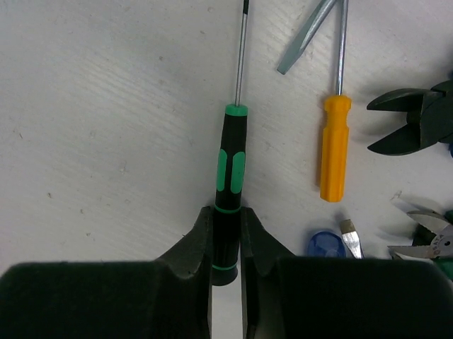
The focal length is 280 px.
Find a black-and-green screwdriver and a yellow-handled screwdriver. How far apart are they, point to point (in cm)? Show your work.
Black-and-green screwdriver: at (231, 155), depth ~ 12.4 cm
Yellow-handled screwdriver: at (337, 105), depth ~ 11.9 cm
Gap across the image ~ 5.0 cm
Depth gap = 12.4 - 11.9 = 0.5 cm
Straight-line distance = sqrt(gap across the image**2 + depth gap**2) = sqrt(5.0**2 + 0.5**2) = 5.0 cm
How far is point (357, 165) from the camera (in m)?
0.138
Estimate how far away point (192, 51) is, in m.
0.115
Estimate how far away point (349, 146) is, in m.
0.134
